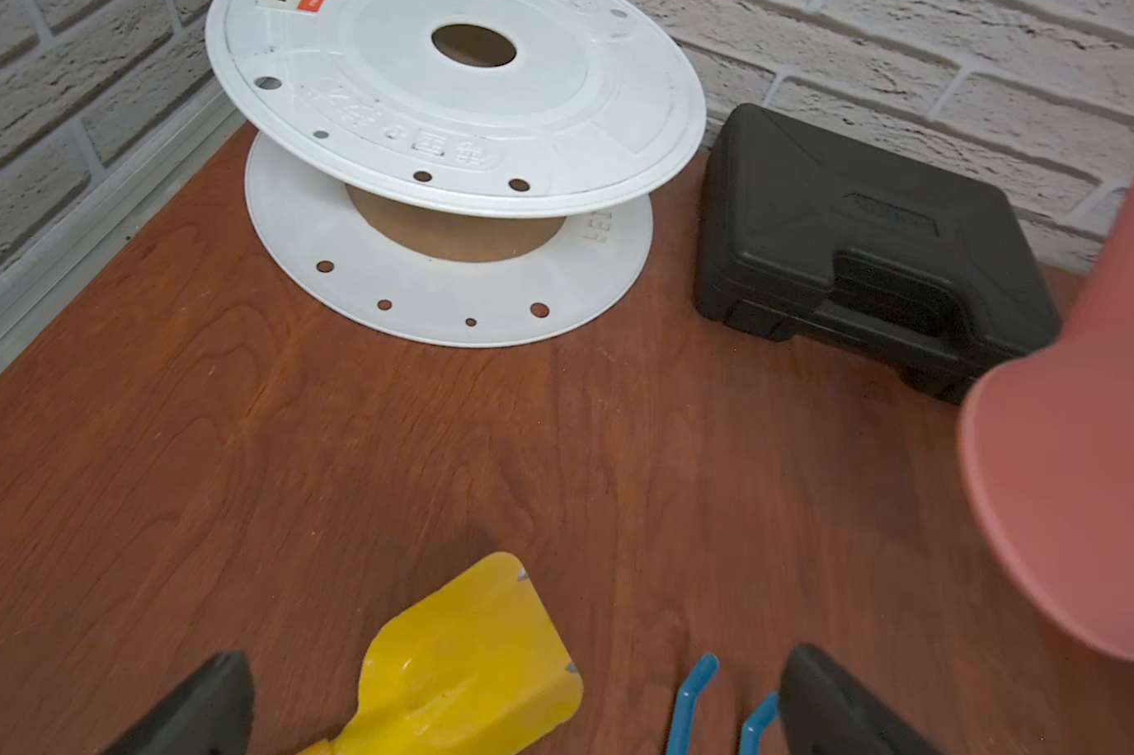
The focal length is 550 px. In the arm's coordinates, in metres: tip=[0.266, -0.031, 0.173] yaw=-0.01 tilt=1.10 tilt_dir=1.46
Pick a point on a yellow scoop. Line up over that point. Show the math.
Yellow scoop: pixel (458, 665)
Going straight down, the gripper lands at: (438, 730)
Gap right in the image ≈ 0.007 m
Gap up in the image ≈ 0.022 m
Image right, in the arm's axes = (cos(yaw), sin(yaw)) = (cos(-0.01), sin(-0.01)) = (1.000, -0.010)
Image up, in the arm's axes = (-sin(yaw), cos(yaw)) = (0.010, 1.000)
Move = gap right × image right + gap up × image up = 0.007 × (1.000, -0.010) + 0.022 × (0.010, 1.000) = (0.007, 0.022) m
Goal = tip + move = (0.266, -0.031) + (0.007, 0.022) = (0.273, -0.009) m
Length of the move = √(0.007² + 0.022²) = 0.023 m
Already lined up (within 0.02 m)? 0.023 ≥ 0.02, so no
